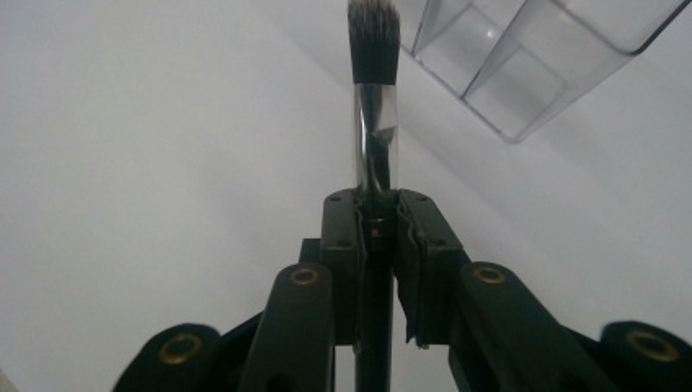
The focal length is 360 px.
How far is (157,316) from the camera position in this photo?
183 millimetres

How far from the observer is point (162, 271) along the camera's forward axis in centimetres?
18.8

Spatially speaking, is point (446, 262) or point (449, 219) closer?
point (446, 262)

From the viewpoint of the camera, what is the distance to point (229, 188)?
0.200 meters

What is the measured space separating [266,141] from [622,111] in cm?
21.5

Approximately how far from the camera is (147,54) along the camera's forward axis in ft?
0.719

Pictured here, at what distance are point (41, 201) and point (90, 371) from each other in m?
0.097

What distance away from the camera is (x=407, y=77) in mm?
217

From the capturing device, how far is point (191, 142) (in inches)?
8.12

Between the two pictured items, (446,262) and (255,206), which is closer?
(446,262)

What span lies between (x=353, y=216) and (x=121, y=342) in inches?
6.50

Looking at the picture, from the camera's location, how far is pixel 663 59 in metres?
0.222

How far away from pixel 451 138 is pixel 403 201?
5.11 inches

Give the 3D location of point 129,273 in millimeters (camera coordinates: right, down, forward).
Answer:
(-115, 41, 188)

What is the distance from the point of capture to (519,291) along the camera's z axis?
6.5 cm

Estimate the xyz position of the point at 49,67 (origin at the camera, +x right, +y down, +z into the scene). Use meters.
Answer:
(-0.181, -0.079, 0.216)

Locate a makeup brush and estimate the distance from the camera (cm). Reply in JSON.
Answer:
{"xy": [374, 115], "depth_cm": 7.8}

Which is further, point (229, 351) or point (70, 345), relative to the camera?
point (70, 345)
